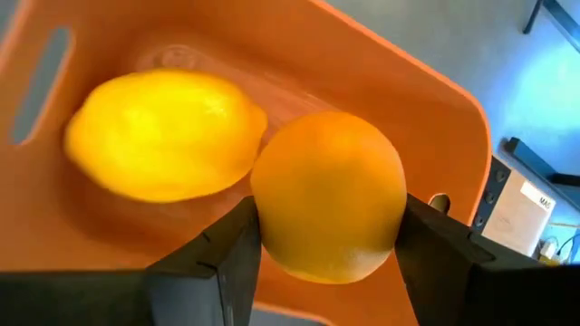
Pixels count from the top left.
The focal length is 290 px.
**the orange fruit at column 328, row 196 how wide
Roughly is fine. Tell me briefly.**
Something like 46 mm.

**Depth check: which is nearer the camera, the orange fruit at column 328, row 196 or the yellow lemon at column 163, row 134? Tell me briefly.**
The orange fruit, I think.

**So how far away from us is the orange basket at column 435, row 108 in this picture? Roughly is fine. Tell me briefly.**
It's about 155 mm away.

